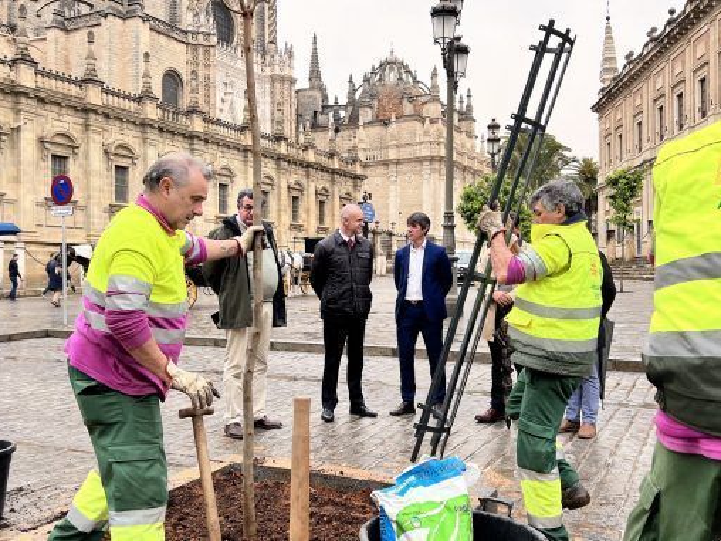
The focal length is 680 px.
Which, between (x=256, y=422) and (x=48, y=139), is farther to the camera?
(x=48, y=139)

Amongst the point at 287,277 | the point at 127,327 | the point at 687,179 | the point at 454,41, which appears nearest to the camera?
the point at 687,179

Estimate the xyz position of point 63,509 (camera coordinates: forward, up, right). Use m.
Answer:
(4.13, -1.46, -1.82)

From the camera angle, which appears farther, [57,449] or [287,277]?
[287,277]

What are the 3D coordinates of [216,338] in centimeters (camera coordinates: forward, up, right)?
(1288, -129, -274)

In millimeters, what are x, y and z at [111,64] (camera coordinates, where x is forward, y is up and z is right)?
(42588, 12960, -15693)

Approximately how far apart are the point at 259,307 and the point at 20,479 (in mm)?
3072

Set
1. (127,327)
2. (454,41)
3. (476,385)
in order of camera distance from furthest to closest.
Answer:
1. (454,41)
2. (476,385)
3. (127,327)

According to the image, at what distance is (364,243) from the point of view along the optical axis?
720 cm

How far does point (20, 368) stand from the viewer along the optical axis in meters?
9.96

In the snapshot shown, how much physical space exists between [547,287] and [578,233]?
0.37 meters

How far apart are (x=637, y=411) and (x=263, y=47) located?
2317 inches

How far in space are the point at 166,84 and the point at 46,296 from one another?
25776 mm

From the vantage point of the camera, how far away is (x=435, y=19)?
13577 millimetres

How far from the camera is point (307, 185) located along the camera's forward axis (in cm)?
4707

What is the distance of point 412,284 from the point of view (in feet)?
23.8

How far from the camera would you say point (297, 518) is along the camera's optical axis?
2921 mm

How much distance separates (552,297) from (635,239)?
1725 inches

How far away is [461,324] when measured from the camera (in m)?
14.6

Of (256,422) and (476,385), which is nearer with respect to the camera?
(256,422)

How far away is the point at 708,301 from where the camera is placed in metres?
1.96

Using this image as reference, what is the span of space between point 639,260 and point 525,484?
138 ft

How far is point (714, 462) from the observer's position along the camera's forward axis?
197cm
